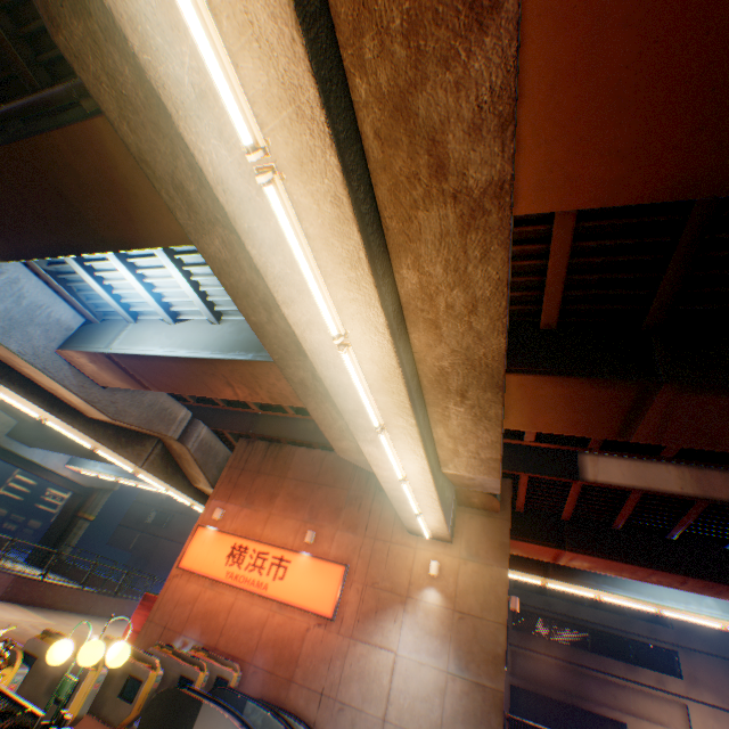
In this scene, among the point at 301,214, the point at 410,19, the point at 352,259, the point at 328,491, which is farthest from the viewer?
the point at 328,491

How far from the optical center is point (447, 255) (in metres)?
4.42

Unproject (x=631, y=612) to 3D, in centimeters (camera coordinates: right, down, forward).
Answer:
(2158, 2002, 2945)

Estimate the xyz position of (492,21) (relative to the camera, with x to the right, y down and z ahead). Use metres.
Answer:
(0.96, -2.58, 2.74)

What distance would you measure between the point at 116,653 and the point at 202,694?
15.5 ft

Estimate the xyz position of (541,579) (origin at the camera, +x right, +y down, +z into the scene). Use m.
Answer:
(9.21, 11.16, 18.95)

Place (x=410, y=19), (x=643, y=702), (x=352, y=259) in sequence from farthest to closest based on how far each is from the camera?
(x=643, y=702) > (x=352, y=259) > (x=410, y=19)

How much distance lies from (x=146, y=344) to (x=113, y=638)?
7.77 m

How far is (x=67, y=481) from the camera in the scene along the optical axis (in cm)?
3388

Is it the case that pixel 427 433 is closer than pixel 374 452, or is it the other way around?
pixel 427 433

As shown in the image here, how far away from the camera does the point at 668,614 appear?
58.1ft

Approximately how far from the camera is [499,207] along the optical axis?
3.80 m

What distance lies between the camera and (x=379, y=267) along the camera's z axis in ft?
14.3

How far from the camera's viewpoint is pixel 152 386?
496 inches

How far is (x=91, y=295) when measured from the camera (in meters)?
12.1

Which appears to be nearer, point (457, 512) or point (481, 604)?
point (481, 604)

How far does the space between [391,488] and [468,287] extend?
6613 millimetres

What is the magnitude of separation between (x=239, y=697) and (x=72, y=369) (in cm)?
1135

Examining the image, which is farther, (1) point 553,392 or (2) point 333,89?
(1) point 553,392

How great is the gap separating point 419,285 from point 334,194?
1.82m

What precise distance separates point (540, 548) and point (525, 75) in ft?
54.0

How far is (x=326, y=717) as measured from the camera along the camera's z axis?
10.4 metres

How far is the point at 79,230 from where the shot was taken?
7184mm
